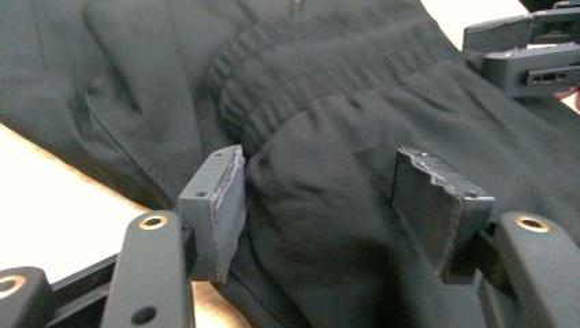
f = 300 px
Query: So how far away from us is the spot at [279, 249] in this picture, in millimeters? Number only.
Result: 111
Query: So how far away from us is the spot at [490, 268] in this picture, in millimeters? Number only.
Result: 66
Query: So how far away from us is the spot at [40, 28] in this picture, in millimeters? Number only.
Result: 136
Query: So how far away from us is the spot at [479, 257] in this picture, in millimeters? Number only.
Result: 70
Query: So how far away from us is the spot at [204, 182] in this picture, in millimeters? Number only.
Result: 82
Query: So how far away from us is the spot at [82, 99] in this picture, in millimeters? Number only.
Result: 133
